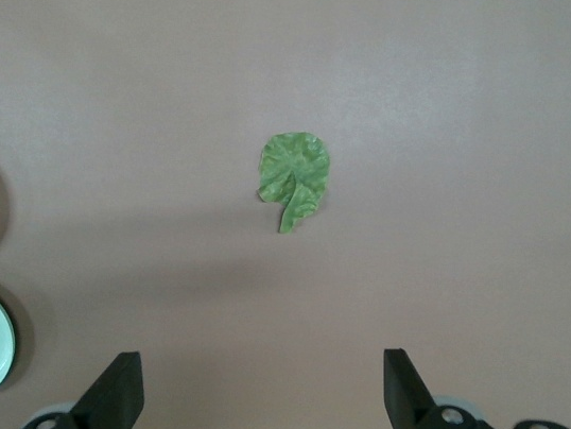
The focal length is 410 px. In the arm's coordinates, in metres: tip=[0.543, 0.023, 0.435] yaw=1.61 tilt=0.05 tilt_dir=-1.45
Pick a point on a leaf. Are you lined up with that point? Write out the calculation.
Leaf: pixel (294, 159)
Where the gripper would land: (294, 212)
Error right in the picture ≈ 0.001 m
Error up in the picture ≈ 0.075 m
Picture right, in the arm's axes = (cos(yaw), sin(yaw)) = (cos(1.61), sin(1.61)) = (-0.039, 0.999)
Picture up, in the arm's axes = (-sin(yaw), cos(yaw)) = (-0.999, -0.039)
Move = error right · picture right + error up · picture up = 0.001 · (-0.039, 0.999) + 0.075 · (-0.999, -0.039) = (-0.075, -0.002) m
New position = tip + move = (0.543, 0.023) + (-0.075, -0.002) = (0.468, 0.021) m
Distance to move = √((-0.075)² + (-0.002)²) = 0.075 m
Lined up (within 0.02 m)? 0.075 ≥ 0.02, so no
